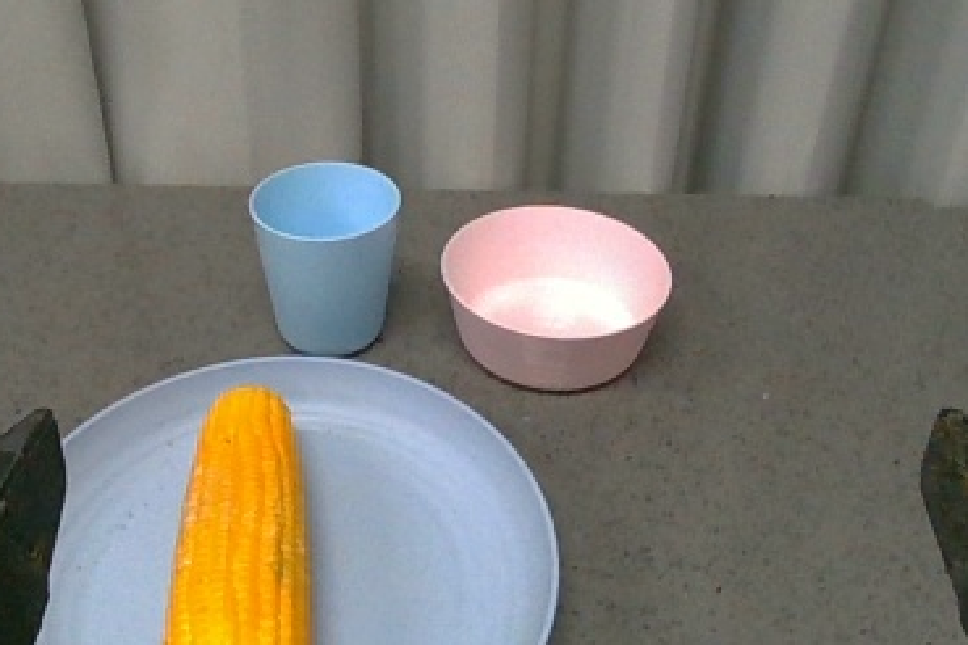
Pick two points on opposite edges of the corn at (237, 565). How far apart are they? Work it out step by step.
True size ≈ 4.9 cm
Opposite edges: (174, 565), (308, 565)
Size in the image = 308 − 174 = 134 px
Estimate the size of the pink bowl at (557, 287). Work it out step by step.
True size ≈ 11.3 cm
Opposite edges: (452, 297), (667, 297)
Size in the image = 667 − 452 = 215 px
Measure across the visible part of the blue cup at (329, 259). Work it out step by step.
True size ≈ 6.6 cm
Opposite edges: (261, 259), (392, 259)
Size in the image = 392 − 261 = 131 px
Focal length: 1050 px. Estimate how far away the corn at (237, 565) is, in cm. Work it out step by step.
Depth = focal length × true size ÷ size in the image = 1050 × 4.9 ÷ 134 = 38.4 cm
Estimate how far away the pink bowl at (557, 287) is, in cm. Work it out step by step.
Depth = focal length × true size ÷ size in the image = 1050 × 11.3 ÷ 215 = 55.2 cm
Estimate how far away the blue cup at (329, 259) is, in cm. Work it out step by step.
Depth = focal length × true size ÷ size in the image = 1050 × 6.6 ÷ 131 = 52.9 cm
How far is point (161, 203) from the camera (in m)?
0.690
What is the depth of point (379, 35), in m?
0.681
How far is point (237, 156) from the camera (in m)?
0.704
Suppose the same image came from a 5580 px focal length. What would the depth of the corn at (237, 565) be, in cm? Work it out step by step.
Depth = focal length × true size ÷ size in the image = 5580 × 4.9 ÷ 134 = 204.0 cm
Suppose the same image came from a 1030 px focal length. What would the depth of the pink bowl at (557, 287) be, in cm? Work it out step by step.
Depth = focal length × true size ÷ size in the image = 1030 × 11.3 ÷ 215 = 54.1 cm
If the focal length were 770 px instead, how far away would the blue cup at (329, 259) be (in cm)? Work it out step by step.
Depth = focal length × true size ÷ size in the image = 770 × 6.6 ÷ 131 = 38.8 cm
